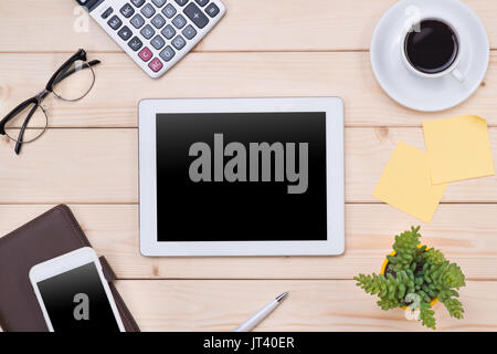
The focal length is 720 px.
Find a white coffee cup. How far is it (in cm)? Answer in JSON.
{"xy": [439, 74], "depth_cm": 80.9}
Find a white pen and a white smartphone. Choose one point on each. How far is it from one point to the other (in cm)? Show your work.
White pen: at (261, 314), depth ≈ 85.3 cm
White smartphone: at (75, 293), depth ≈ 83.9 cm
Difference across the image ≈ 21.8 cm
Depth difference = 85.3 - 83.9 = 1.4 cm
Total distance = √(difference across the image² + depth difference²) = √(21.8² + 1.4²) = 21.8 cm
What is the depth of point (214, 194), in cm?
84.4
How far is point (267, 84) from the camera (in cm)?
86.1
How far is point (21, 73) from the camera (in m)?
0.870
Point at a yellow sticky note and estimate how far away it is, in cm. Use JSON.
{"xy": [409, 184], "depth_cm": 85.6}
